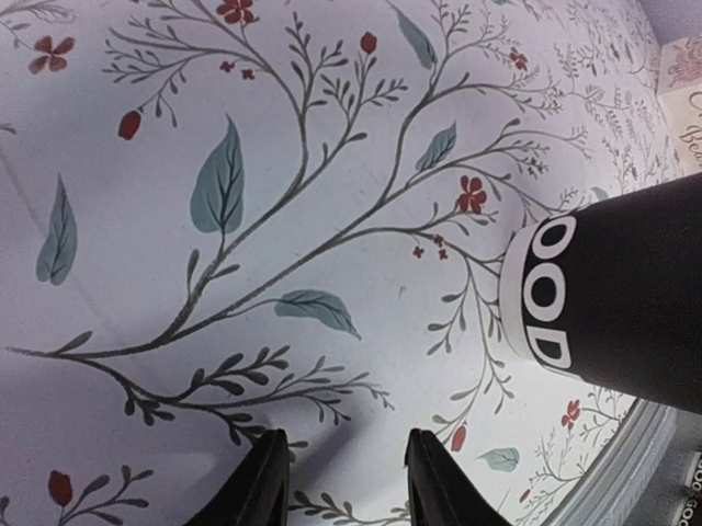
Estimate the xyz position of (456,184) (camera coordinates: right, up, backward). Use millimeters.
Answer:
(39, 26, -129)

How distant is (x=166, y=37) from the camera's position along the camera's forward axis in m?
0.086

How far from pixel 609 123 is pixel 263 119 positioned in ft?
0.761

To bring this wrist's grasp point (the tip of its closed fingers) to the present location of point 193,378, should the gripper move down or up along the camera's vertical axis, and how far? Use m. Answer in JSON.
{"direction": "up", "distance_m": 0.021}

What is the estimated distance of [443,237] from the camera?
0.409 feet

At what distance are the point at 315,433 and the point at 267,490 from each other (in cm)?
3.1

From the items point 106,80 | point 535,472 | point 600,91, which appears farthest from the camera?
point 600,91

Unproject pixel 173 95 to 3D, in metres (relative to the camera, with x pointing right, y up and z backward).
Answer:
(-0.047, 0.044, -0.088)

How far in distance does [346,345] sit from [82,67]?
111mm

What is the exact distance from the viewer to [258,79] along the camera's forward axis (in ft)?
0.323

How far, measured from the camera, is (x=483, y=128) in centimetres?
13.8

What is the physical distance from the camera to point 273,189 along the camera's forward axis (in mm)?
100

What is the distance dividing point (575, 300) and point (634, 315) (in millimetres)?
22

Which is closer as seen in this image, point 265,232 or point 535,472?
point 265,232

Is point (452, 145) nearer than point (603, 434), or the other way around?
point (452, 145)

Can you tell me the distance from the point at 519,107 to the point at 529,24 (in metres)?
0.068

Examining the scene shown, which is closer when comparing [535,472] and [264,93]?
[264,93]

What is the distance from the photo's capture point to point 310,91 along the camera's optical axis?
4.15 inches

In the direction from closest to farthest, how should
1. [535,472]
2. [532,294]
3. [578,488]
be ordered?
[532,294], [535,472], [578,488]

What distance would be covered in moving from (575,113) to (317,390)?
0.653ft

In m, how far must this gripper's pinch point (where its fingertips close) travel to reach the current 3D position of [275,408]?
0.023

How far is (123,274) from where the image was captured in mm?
81

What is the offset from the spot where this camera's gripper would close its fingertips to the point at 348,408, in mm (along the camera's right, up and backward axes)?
(0, 7, -12)

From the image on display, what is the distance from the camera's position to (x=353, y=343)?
4.24 inches

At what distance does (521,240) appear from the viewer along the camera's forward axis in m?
0.132

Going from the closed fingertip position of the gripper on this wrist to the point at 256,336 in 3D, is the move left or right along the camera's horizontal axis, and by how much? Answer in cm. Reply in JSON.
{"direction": "left", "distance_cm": 2.5}

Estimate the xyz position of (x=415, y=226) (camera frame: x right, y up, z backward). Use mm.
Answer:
(22, 10, -120)
